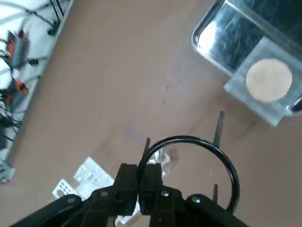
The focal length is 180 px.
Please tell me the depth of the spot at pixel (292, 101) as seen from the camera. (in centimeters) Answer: 35.0 centimeters
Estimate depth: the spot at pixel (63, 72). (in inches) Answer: 20.0 inches
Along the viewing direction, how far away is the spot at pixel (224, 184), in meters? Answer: 0.445 meters
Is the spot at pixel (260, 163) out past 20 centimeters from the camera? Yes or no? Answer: yes
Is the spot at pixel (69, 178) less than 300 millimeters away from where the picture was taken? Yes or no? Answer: no
